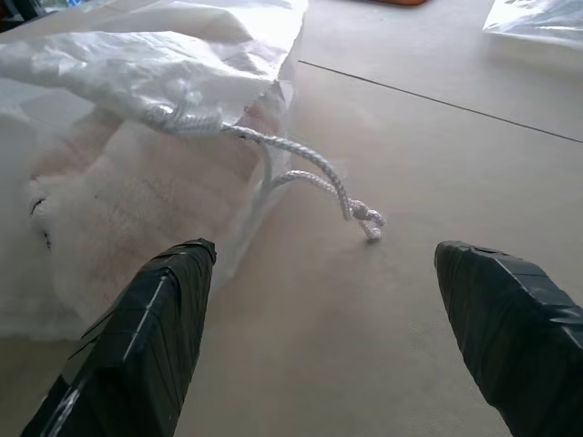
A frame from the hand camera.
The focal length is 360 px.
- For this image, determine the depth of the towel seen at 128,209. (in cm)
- 13 centimetres
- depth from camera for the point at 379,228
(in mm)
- 164 millimetres
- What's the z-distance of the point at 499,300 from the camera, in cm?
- 7 centimetres
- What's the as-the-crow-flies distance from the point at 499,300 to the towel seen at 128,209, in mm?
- 114 millimetres
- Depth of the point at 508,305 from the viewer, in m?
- 0.07 metres
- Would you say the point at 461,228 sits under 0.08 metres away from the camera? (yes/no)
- no
